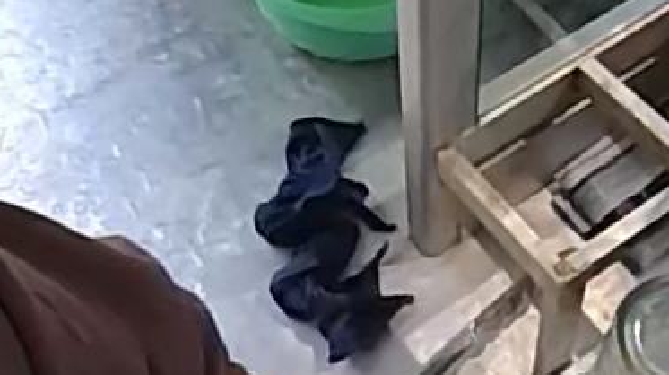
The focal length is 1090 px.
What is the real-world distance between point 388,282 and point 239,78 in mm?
200

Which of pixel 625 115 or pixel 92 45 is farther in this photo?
pixel 92 45

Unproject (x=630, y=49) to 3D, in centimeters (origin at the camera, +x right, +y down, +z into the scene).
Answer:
(17.4, -8.1, 62.6)

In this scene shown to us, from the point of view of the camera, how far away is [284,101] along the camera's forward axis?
0.76 m

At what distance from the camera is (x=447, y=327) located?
64.5cm

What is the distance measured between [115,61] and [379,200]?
0.732 ft

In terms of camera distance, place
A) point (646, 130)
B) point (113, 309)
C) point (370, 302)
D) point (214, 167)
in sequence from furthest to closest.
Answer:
point (214, 167) → point (370, 302) → point (646, 130) → point (113, 309)

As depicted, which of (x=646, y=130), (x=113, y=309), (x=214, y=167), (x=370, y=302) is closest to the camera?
(x=113, y=309)

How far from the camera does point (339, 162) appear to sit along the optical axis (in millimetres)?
710

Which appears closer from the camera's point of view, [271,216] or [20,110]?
[271,216]

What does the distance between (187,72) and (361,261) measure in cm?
19.9

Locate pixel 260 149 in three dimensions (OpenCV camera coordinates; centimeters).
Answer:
(-5.1, -2.6, 75.2)

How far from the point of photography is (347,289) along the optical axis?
2.156 ft

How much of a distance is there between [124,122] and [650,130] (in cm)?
35.8

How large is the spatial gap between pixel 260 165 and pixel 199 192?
48mm

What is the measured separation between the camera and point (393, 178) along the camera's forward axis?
2.346 ft

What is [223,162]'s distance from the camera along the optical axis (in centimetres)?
73.1

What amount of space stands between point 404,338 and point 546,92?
0.554 ft

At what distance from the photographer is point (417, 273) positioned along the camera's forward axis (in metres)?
0.67

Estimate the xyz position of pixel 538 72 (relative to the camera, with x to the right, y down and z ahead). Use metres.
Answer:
(0.114, -0.064, 0.596)

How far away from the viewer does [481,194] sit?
1.839ft

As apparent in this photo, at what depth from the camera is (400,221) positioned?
698 mm

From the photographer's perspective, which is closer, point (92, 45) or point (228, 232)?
point (228, 232)
